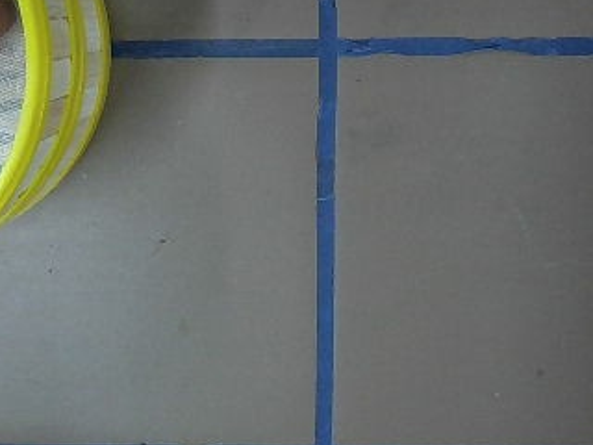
From where the picture was taken, the point at 558,193 is about nineteen inches away.
Between the point at 517,275 and the point at 479,138, the distance is three inches.
The z-distance from the camera to the point at 564,160 is nineteen inches.
